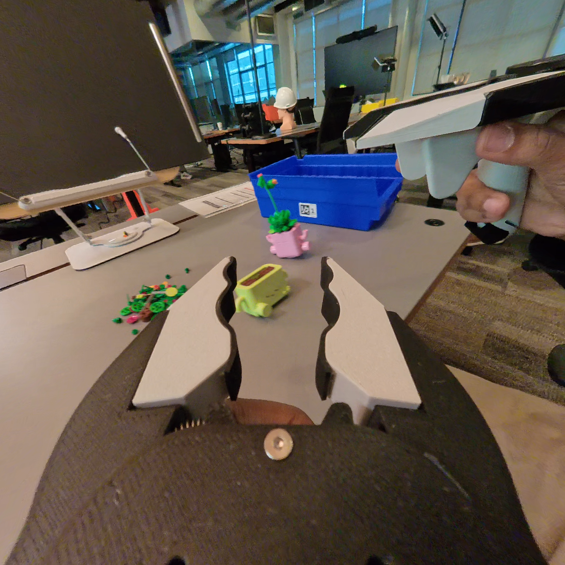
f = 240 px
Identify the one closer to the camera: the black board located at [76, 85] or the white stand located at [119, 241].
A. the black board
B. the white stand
A
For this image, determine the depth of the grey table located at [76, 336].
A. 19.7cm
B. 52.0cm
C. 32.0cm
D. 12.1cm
C
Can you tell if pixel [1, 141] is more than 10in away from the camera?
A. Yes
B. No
A
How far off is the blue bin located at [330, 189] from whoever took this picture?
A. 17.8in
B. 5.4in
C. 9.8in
A
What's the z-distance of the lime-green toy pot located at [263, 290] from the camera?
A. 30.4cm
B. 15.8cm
A
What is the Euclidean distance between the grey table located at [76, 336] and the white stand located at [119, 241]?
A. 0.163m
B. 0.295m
B
